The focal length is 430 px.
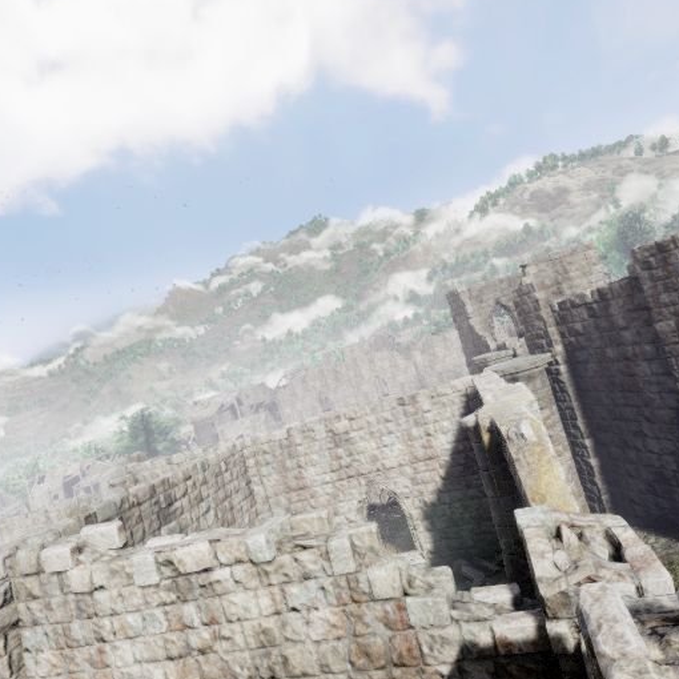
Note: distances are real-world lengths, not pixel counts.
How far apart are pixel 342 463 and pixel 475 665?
1046cm

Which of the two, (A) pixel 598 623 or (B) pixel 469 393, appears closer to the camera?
(A) pixel 598 623

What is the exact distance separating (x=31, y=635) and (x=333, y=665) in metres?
5.33

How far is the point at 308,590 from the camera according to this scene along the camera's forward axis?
5.90m

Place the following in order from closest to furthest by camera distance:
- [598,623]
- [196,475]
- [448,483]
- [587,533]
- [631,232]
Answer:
1. [598,623]
2. [587,533]
3. [196,475]
4. [448,483]
5. [631,232]

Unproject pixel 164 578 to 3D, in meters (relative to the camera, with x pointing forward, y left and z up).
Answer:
(6.48, 2.67, -3.67)

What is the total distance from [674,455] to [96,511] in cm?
1522

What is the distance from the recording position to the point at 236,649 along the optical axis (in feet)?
20.2

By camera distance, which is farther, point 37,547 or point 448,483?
point 448,483

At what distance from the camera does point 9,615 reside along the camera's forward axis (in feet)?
23.4

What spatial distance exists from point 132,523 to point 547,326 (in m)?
14.0

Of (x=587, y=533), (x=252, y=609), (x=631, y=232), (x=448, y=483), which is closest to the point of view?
(x=587, y=533)

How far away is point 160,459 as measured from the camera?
698 inches

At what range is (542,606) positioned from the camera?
15.8 feet

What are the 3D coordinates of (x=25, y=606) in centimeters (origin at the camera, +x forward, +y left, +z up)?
(722, 531, -455)

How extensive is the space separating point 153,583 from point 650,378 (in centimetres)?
1322

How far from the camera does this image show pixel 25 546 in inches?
311

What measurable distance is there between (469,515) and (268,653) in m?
10.3

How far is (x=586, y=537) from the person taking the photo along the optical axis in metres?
5.32

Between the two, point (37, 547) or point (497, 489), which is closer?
point (37, 547)

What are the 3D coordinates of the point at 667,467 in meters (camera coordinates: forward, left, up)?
(12.17, -9.58, -3.78)

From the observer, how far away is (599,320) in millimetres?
13099

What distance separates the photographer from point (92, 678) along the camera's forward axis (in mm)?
6820
